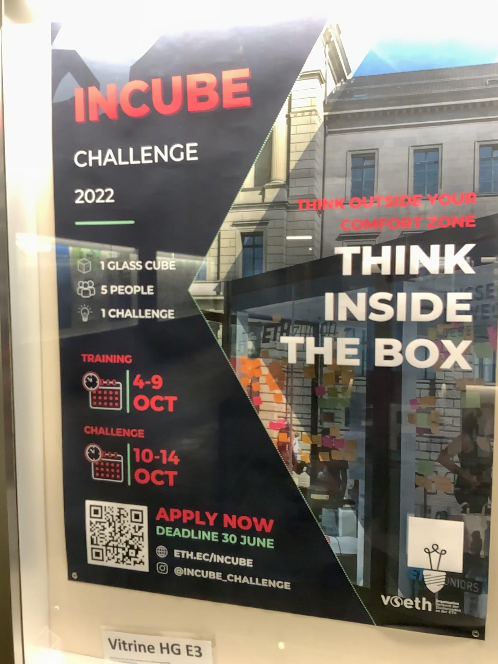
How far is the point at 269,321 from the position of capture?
1.04 m

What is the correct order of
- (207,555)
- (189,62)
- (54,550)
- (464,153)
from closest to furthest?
(464,153) → (189,62) → (207,555) → (54,550)

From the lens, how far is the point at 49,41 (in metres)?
1.12

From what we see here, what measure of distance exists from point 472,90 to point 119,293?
74 centimetres

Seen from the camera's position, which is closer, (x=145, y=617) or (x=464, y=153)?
(x=464, y=153)

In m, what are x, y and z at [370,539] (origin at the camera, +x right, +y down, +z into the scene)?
(0.23, 0.40, 1.03)

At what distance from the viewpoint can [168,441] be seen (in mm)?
1120

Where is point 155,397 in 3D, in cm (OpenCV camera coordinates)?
(-19, 14, 112)

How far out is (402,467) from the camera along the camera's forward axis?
1.00 meters

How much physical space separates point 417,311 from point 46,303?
0.75m

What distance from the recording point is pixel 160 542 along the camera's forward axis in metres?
1.14

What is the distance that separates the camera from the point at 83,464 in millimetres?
1174

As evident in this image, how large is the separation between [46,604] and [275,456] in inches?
24.8

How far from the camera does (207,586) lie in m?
1.12

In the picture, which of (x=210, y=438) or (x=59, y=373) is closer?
(x=210, y=438)

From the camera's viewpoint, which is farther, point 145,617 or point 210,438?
point 145,617

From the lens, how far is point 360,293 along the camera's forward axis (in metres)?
1.00

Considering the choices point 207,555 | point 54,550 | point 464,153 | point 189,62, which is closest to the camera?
point 464,153

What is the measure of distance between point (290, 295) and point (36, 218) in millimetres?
556

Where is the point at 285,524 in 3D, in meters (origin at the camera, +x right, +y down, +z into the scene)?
(0.07, 0.38, 1.07)

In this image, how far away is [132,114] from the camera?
108 centimetres

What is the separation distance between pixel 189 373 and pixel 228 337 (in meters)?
0.11

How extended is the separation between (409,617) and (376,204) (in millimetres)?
751
